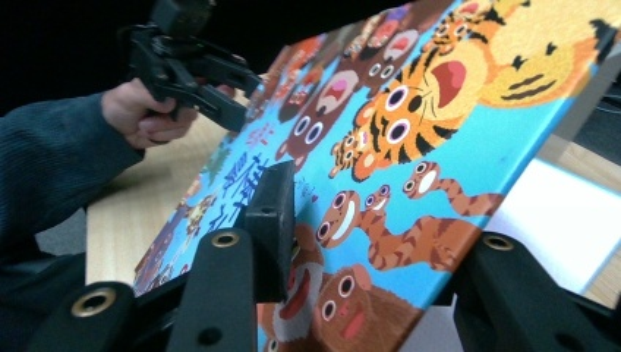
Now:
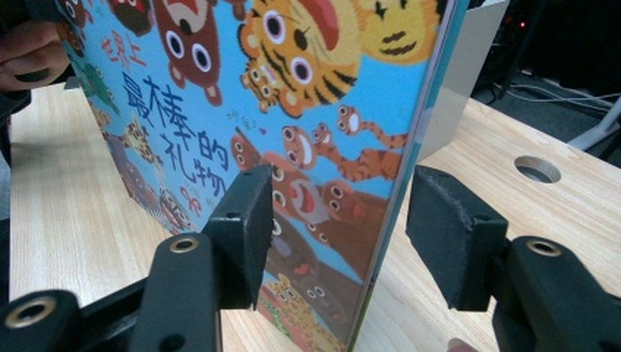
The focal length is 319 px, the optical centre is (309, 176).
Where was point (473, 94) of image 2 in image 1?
hidden
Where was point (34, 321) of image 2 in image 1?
on the gripper
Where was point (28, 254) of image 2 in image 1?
hidden
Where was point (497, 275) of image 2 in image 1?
on the gripper
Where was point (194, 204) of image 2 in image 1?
hidden
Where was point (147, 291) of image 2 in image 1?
on the gripper
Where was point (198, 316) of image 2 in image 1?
on the gripper
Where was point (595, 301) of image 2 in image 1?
on the gripper
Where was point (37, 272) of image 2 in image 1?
hidden
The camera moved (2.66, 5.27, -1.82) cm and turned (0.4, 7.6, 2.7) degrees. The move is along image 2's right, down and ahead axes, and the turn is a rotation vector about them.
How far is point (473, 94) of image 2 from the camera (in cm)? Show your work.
Match in image 1: hidden, so can't triangulate
Depth ≈ 173.5 cm
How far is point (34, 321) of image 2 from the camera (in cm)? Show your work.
Match in image 1: it moves with the camera, so can't triangulate
Depth ≈ 5.2 cm
